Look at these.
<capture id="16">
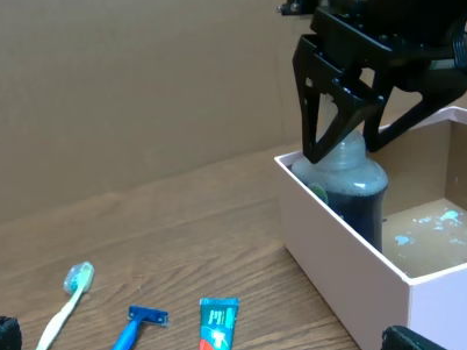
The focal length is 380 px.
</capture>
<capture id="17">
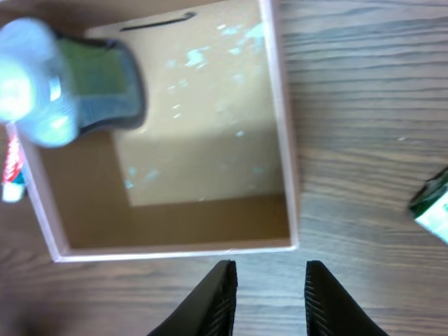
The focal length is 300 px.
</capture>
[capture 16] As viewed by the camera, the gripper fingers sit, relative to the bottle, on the left.
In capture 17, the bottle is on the left.
